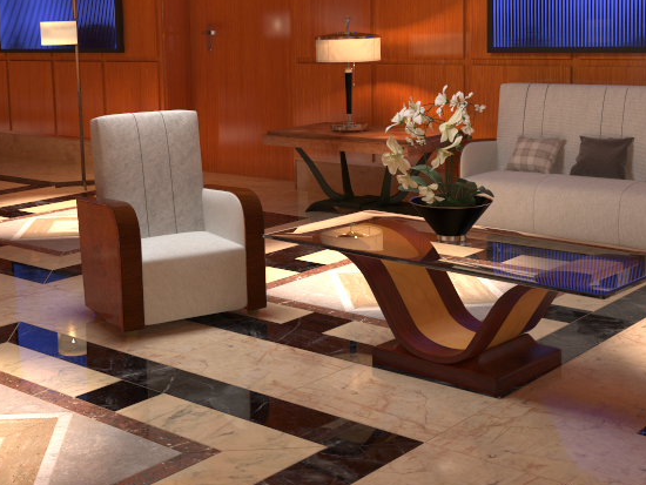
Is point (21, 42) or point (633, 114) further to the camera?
point (21, 42)

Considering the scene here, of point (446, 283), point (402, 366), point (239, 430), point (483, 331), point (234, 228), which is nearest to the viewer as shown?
point (239, 430)

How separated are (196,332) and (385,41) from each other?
3.66 meters

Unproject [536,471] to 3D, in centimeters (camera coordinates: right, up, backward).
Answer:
(65, -70, -333)

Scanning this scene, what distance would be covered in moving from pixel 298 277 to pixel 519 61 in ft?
8.03

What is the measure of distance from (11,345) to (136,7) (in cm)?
544

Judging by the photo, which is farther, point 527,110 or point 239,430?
point 527,110

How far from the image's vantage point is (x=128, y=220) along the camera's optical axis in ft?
15.0

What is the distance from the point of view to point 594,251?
4066 mm

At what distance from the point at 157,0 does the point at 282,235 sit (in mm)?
5372

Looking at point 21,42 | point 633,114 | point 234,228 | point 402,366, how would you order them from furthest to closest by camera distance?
point 21,42 → point 633,114 → point 234,228 → point 402,366

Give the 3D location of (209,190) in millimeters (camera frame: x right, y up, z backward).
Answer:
(-563, 256, -5139)

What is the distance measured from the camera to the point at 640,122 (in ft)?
20.7

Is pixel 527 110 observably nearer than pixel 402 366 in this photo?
No

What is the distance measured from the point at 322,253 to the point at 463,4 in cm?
220

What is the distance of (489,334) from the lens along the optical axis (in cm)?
400

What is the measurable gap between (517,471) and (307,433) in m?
0.72

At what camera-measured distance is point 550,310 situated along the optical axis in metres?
5.05

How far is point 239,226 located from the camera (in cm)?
490

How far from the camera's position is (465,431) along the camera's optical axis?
3641 mm

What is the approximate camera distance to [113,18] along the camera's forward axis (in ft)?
31.2

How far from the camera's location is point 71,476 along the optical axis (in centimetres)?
330

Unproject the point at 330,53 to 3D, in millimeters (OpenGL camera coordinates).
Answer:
(53, 1287, -7035)
